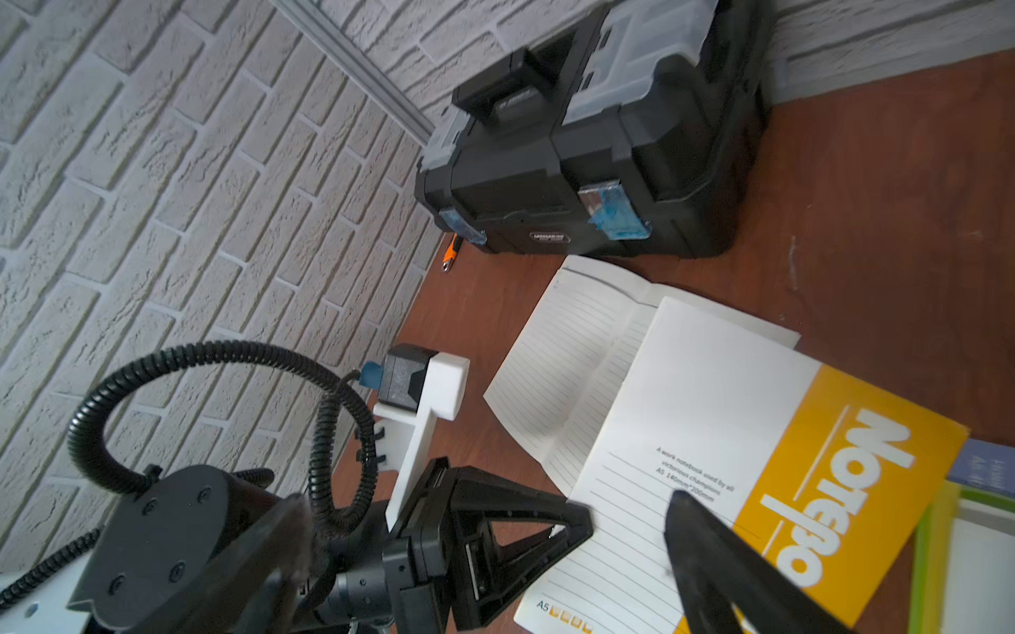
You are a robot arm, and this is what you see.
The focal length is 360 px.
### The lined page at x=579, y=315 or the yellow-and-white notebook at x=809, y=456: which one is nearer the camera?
the yellow-and-white notebook

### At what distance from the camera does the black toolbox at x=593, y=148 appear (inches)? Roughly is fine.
Looks like 12 in.

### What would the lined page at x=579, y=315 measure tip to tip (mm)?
around 205 mm

